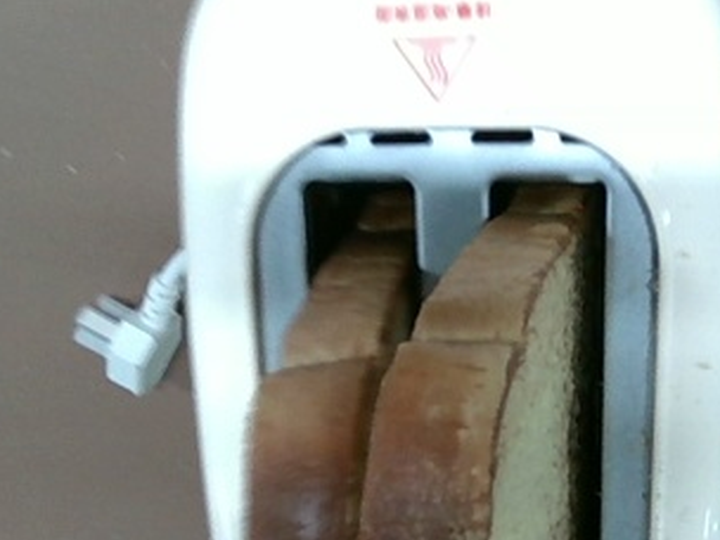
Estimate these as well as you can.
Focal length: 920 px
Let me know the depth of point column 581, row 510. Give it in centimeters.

The depth is 21.3 centimeters.

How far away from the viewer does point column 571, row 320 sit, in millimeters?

That's 195 millimeters.

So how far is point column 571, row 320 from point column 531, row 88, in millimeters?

Best guess: 50 millimeters.

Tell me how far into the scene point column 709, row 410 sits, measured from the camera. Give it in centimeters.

Point column 709, row 410 sits about 19.4 centimeters away.

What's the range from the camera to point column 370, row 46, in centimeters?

Its depth is about 19.3 centimeters.

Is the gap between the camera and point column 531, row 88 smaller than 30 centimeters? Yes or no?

Yes

